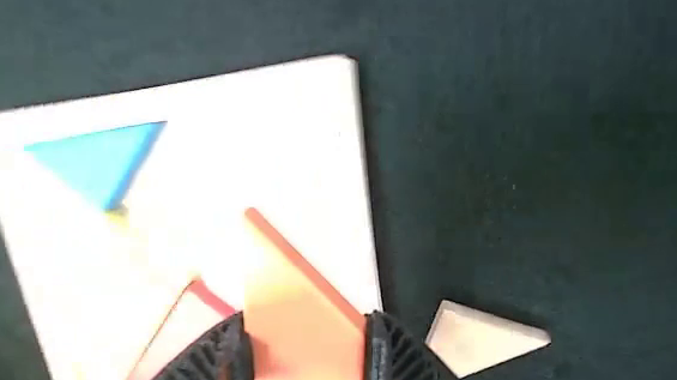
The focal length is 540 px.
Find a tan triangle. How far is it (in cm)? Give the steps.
Location: (472, 338)
Edge pixels: (479, 370), (495, 317)
Size in pixels = √((495 − 479)² + (370 − 317)²) = 55 px
Physical size ≈ 1.9 cm
Depth = focal length × physical size ÷ size in pixels = 540 × 1.9 ÷ 55 = 18.7 cm
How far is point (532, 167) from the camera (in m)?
0.164
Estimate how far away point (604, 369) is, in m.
0.180
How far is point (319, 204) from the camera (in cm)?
17.1
